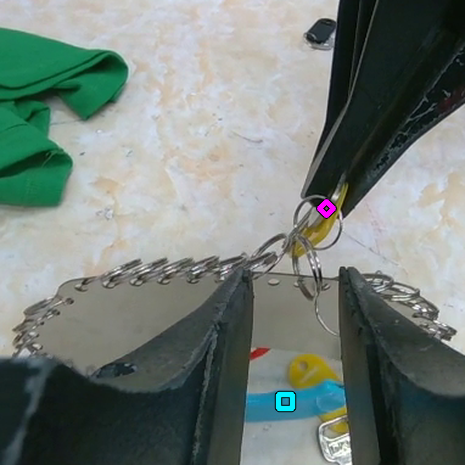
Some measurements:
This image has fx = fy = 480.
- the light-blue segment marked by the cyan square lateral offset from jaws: Left by 0.005m.
